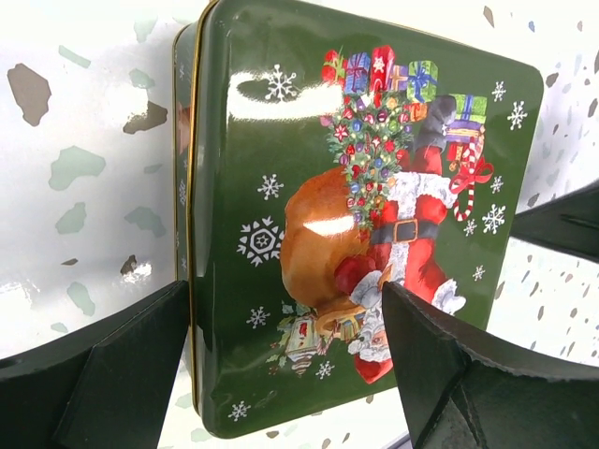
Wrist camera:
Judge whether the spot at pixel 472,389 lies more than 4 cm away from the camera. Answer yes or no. Yes
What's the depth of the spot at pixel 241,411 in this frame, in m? 0.136 m
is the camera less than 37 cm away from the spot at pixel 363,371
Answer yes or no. Yes
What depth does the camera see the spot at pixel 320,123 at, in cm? 12.4 cm
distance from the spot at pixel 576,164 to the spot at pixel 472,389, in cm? 37.9 cm
